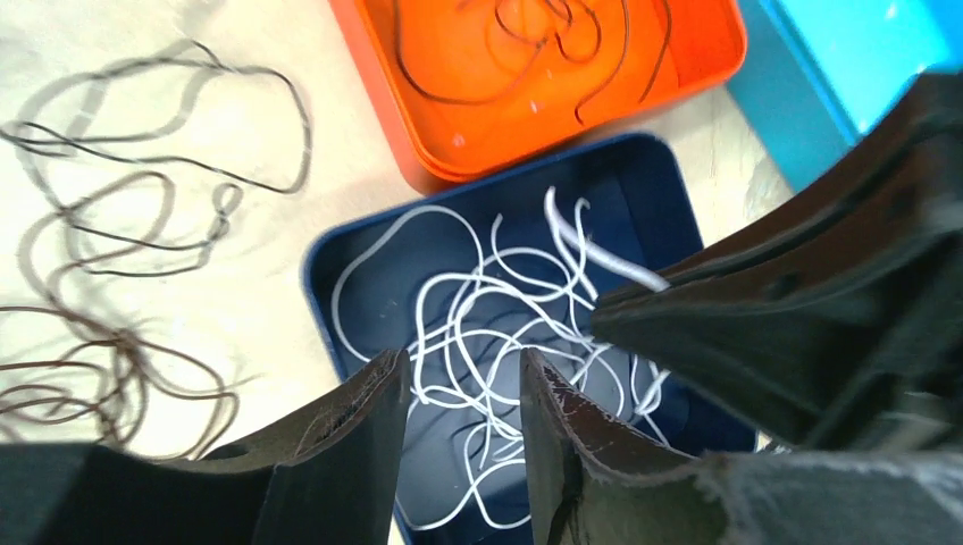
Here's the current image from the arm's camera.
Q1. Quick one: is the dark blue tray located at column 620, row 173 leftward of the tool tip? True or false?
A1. false

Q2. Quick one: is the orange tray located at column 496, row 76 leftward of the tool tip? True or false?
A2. false

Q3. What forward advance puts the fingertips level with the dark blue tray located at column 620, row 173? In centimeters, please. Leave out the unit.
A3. 15.7

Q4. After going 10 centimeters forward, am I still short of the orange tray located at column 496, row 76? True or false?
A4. true

